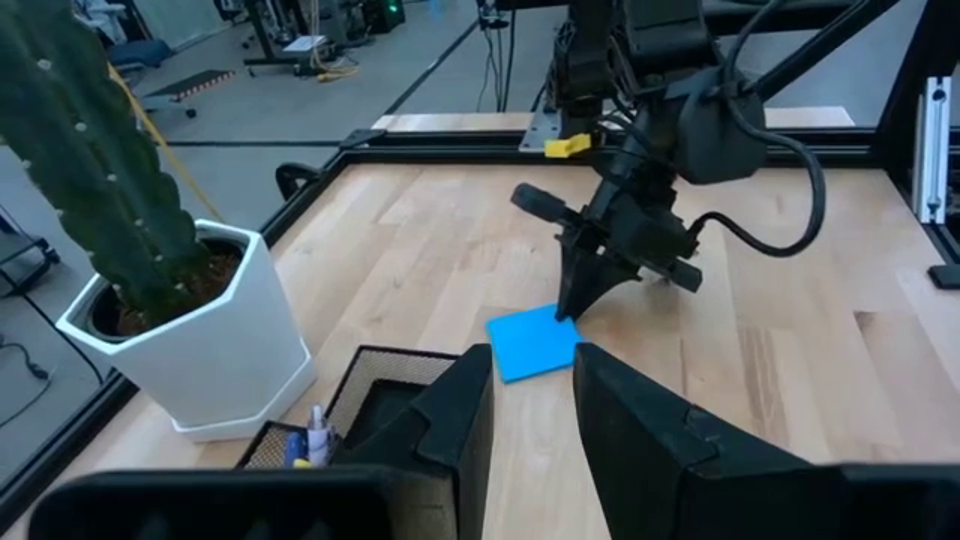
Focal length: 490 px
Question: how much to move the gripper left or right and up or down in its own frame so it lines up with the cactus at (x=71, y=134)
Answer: left 9.3 inches and up 1.5 inches

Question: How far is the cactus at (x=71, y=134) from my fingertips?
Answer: 11.7 inches

